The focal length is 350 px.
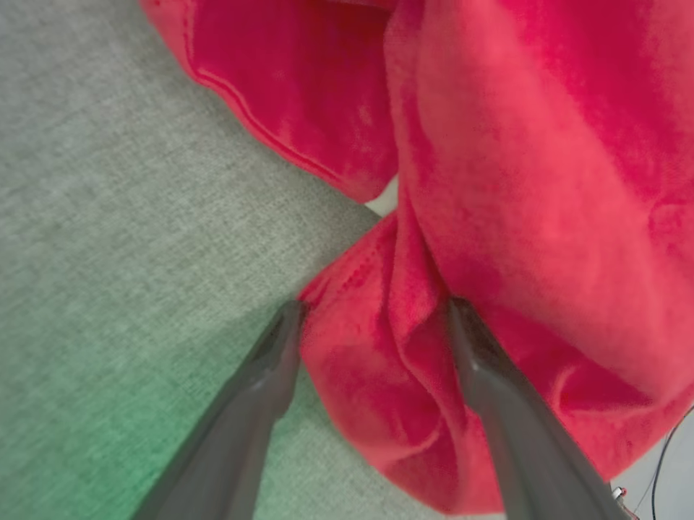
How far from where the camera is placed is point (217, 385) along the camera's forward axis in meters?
0.09

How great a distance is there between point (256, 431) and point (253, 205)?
54 millimetres

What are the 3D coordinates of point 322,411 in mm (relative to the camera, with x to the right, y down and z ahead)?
(-7, 44, 103)

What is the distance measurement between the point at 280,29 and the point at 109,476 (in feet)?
0.38

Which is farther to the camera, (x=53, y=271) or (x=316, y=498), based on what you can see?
(x=316, y=498)

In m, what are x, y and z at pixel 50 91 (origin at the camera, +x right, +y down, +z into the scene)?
(-0.063, -0.036, 0.081)

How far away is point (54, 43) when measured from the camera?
0.08 meters

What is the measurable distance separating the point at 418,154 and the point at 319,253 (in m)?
0.04

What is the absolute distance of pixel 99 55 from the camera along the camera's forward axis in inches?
3.30

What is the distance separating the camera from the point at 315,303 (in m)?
0.10

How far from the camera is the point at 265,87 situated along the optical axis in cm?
9.0

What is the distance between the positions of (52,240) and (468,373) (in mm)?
96

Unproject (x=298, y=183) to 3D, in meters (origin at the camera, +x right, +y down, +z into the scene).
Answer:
(-0.013, -0.021, 0.098)

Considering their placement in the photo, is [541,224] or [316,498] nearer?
[541,224]

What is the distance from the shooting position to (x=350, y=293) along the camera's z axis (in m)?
0.10

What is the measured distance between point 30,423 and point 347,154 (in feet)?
0.31

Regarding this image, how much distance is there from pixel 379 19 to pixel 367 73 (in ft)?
0.05

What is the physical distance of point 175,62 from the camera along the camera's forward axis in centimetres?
8.9

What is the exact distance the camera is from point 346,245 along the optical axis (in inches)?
4.06

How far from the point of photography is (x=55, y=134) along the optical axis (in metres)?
0.08
